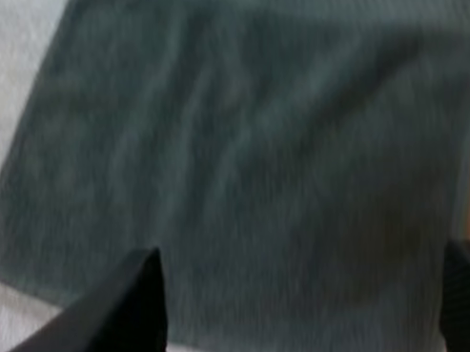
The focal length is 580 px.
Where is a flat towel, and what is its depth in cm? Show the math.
Pixel: (261, 108)
Opposite edges: (35, 81), (468, 167)
Span in pixels = sqrt((468 - 35)^2 + (167 - 81)^2) = 441 px
Real span: about 28.2 cm
Depth = focal length * real span / span in pixels = 580 * 28.2 / 441 = 37.1 cm
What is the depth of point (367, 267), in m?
0.321
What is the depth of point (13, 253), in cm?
36.9
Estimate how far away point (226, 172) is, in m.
0.352
